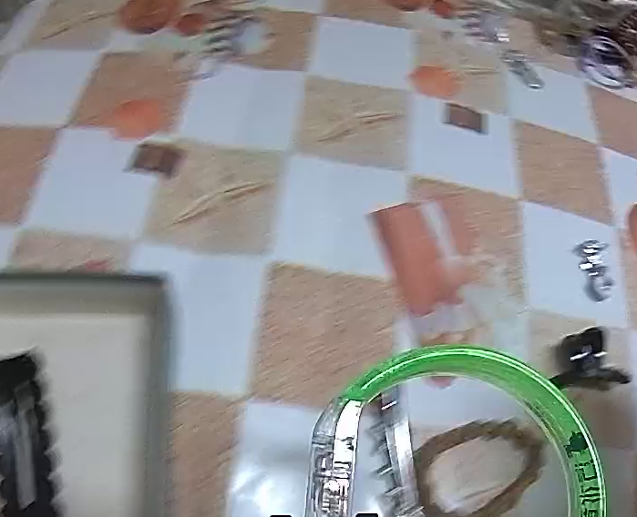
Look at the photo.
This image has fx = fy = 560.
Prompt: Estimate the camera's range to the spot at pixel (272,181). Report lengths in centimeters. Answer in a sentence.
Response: The distance from the camera to the spot at pixel (272,181) is 28.4 cm.

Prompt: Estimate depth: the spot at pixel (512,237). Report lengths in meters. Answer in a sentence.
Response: The distance between the lens and the spot at pixel (512,237) is 0.286 m.

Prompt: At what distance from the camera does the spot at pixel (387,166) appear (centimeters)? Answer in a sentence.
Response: From the lens, the spot at pixel (387,166) is about 29.8 cm away.

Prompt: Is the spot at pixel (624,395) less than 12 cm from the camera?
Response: No.

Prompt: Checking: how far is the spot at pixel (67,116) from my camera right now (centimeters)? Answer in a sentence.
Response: Measured from the camera, the spot at pixel (67,116) is 29.1 cm away.

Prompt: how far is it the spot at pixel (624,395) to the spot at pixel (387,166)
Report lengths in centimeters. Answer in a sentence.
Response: The vector from the spot at pixel (624,395) to the spot at pixel (387,166) has a length of 17.1 cm.

